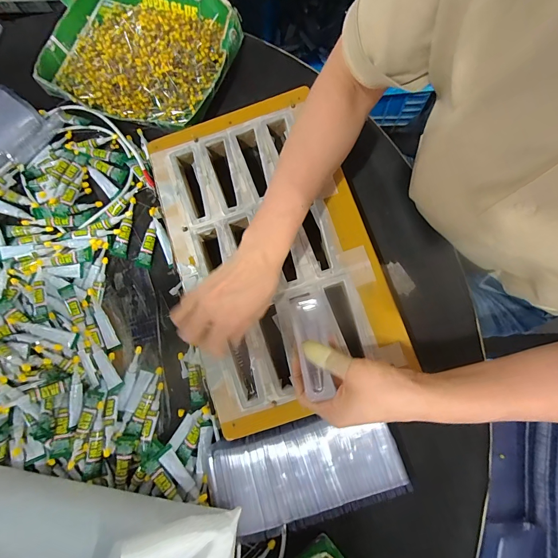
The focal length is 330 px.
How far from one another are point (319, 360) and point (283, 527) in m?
0.198

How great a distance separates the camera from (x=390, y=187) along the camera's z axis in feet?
1.402

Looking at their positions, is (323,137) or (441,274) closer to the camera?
(323,137)

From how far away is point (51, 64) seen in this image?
1.575ft

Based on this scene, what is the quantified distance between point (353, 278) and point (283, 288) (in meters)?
0.080

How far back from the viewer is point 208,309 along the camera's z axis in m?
0.310

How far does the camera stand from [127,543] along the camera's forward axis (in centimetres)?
26.6

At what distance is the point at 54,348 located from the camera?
1.257ft

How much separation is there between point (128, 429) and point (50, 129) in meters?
0.426

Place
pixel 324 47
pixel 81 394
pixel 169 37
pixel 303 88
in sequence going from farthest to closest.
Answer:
pixel 324 47 → pixel 169 37 → pixel 303 88 → pixel 81 394

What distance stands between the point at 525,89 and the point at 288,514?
414 millimetres

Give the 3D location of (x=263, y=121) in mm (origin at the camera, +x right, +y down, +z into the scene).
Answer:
(-19, -202, 417)

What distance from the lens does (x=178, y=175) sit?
1.358 ft

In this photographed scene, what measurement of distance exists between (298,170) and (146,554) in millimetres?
361

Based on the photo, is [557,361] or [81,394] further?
[81,394]

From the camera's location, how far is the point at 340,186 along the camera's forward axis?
39.1 centimetres

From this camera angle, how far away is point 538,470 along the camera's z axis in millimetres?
484

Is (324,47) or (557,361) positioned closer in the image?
(557,361)

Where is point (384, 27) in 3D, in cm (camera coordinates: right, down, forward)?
(8.2, -19.5, 25.2)

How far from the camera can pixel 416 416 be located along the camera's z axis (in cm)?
26.9

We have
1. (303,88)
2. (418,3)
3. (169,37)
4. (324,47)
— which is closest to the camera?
(418,3)

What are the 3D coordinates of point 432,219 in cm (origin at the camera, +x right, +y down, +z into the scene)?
(16.2, -6.3, 34.4)

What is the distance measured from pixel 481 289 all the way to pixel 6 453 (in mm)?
613
